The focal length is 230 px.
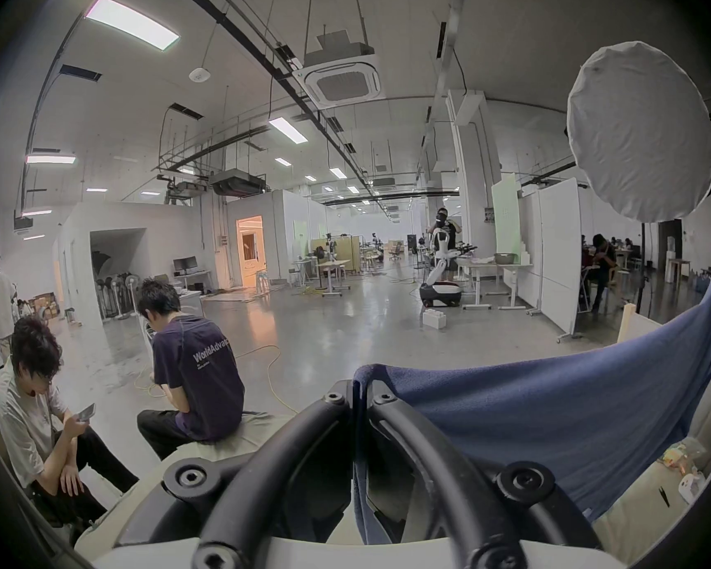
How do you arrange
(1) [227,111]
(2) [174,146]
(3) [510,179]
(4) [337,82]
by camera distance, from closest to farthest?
(4) [337,82] → (3) [510,179] → (1) [227,111] → (2) [174,146]

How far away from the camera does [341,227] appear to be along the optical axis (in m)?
7.16

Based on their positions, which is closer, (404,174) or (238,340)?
(238,340)

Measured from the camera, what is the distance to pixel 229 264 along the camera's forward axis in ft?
22.38

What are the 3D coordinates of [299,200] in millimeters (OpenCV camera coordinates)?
(-1795, -2654, 6993)

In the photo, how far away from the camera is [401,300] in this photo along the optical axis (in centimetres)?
438.0

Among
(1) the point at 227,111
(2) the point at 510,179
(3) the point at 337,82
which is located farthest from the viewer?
(1) the point at 227,111

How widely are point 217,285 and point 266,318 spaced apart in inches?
139.28

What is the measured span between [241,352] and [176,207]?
18.965 feet

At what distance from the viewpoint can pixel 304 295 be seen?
550.9 centimetres

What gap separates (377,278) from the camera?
6.41 metres

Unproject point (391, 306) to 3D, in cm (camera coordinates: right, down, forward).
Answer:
(63.2, 38.7, 409.8)

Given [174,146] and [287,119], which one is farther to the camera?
[174,146]

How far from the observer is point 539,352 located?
1865mm

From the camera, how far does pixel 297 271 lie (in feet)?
21.85

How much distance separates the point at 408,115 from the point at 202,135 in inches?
220.77

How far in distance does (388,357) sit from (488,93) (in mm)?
6721

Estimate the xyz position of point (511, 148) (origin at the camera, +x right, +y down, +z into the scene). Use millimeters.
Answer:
(4315, -3738, 4812)

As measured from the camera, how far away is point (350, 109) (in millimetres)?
5115

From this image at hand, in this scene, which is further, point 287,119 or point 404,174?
point 404,174

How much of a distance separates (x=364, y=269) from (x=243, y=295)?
138.02 inches

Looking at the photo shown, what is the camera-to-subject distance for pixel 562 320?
6.771ft

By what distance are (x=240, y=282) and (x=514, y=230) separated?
7.25m
